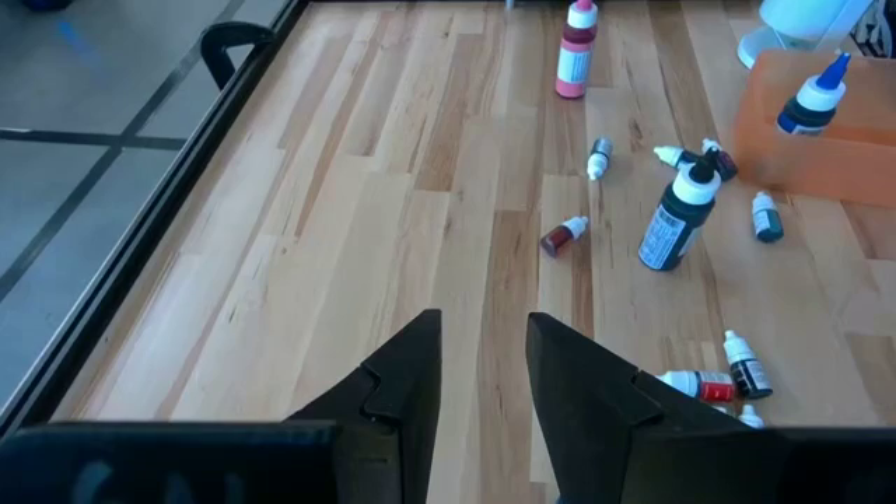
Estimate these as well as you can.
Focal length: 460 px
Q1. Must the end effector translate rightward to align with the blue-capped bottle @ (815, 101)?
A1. yes

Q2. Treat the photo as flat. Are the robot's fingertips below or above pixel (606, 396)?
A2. above

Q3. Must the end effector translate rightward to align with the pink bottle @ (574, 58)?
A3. yes

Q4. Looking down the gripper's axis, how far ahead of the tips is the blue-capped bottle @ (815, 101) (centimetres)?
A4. 27.1 cm

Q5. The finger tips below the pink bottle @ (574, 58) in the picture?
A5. yes

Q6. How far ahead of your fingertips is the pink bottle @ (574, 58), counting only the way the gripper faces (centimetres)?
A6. 41.5 cm

